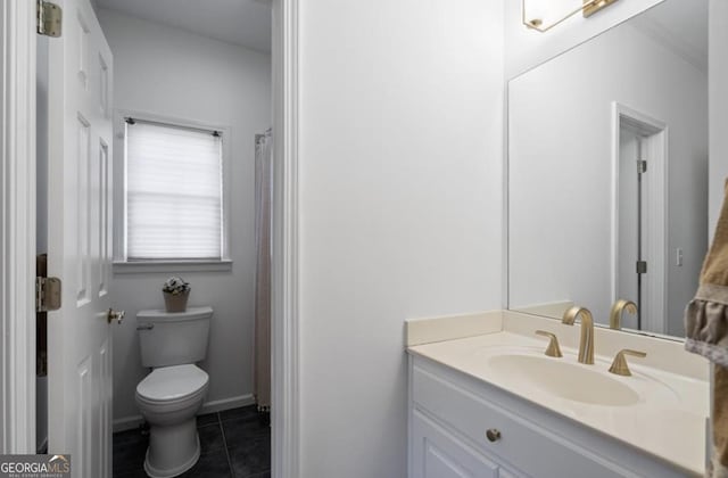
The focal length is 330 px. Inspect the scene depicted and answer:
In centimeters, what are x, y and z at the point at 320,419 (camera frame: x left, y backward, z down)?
(15, -111, 61)

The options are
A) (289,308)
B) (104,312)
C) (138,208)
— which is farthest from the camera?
(138,208)

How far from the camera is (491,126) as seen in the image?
1.53 metres

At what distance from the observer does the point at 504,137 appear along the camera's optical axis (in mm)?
1552

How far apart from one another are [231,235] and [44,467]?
1688mm

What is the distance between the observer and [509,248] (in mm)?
1538

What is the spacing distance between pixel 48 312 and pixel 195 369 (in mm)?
1324

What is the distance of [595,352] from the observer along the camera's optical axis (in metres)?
1.20

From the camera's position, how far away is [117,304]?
6.83ft

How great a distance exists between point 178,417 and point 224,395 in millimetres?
731

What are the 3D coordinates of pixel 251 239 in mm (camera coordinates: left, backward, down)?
(851, -2484, 4)

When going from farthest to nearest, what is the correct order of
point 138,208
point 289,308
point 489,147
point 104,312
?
point 138,208 → point 489,147 → point 104,312 → point 289,308

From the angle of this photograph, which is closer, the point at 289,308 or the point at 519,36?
the point at 289,308

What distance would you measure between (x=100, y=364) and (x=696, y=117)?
2.18 m

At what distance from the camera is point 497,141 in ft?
5.08

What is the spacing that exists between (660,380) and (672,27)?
1092mm

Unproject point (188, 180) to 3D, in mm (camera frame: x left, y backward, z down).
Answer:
(1243, -2314, -414)

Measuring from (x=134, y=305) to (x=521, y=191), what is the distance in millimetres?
2394

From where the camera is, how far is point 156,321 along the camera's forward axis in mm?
2031

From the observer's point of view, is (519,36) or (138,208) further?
(138,208)

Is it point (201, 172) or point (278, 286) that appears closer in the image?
point (278, 286)

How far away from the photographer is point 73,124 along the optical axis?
0.94m

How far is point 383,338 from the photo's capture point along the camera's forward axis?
1.23 m
